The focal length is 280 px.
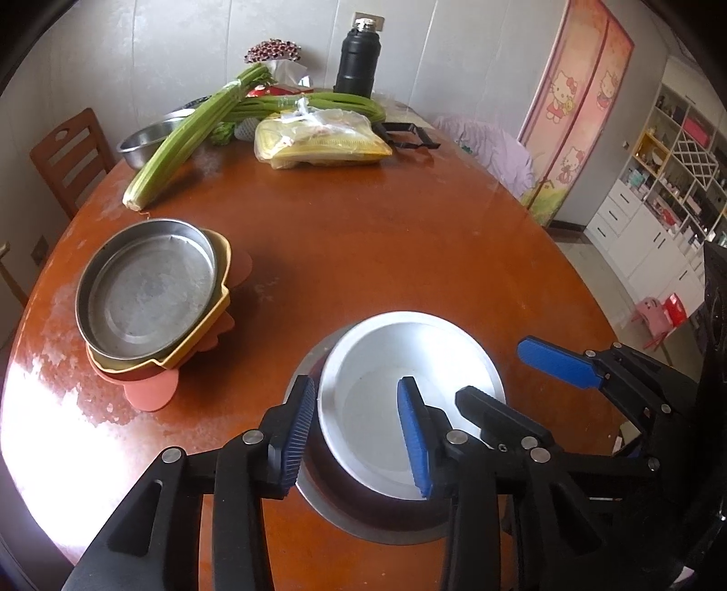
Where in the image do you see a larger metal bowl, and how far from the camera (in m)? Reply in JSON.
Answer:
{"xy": [364, 523], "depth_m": 0.113}

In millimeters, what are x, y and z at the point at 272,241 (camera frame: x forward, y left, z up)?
(284, 92, 75)

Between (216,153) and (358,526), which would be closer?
(358,526)

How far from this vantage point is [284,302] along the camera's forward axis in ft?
0.790

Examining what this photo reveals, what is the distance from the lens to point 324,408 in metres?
0.129

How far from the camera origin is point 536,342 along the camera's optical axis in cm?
14.2

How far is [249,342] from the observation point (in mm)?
213

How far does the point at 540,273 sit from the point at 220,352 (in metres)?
0.401

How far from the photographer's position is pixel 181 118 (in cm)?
37.9

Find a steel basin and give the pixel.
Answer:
(146, 141)

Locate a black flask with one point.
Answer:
(357,64)

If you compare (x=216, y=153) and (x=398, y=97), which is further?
(x=398, y=97)

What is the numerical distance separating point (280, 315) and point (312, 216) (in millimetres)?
147

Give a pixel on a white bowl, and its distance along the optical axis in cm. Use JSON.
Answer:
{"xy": [400, 364], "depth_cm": 18.2}

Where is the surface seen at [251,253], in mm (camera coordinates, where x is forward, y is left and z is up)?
(269, 110, 59)

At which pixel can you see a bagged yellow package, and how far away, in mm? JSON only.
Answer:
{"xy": [318, 141], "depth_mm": 362}

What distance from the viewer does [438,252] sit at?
31.6 centimetres

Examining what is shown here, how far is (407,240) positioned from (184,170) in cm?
38.6

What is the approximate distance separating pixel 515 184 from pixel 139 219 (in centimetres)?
141.0

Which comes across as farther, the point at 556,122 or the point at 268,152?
the point at 556,122

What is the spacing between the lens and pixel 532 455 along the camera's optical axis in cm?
6.9

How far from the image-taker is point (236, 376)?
194mm
